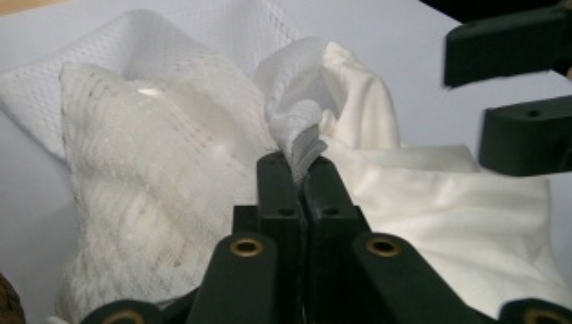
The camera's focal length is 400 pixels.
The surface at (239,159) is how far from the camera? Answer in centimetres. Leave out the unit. 15.4
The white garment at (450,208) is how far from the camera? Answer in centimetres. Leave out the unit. 14.7
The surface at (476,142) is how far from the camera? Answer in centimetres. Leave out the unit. 31.6
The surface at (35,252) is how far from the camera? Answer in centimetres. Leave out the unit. 18.9
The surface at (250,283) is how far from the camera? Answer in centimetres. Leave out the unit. 6.3
